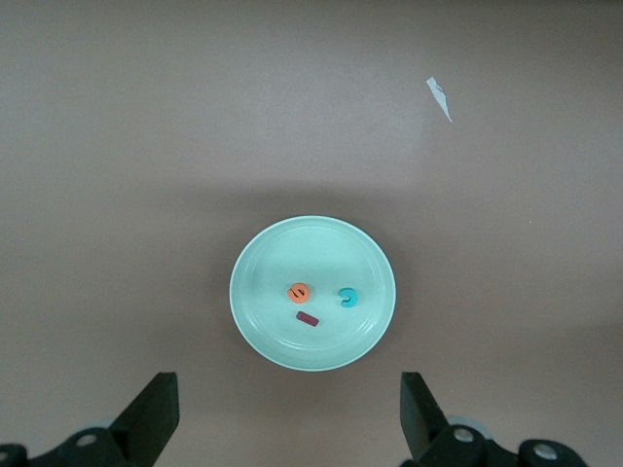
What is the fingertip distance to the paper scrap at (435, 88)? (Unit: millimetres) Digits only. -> 375
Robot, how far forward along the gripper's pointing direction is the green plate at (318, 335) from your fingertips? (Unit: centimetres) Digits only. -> 31.3
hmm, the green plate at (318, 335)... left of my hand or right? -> right
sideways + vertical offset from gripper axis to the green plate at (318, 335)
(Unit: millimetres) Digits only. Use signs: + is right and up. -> 15, -91
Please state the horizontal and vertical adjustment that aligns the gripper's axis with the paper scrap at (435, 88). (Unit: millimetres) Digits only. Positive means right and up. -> 146, 207
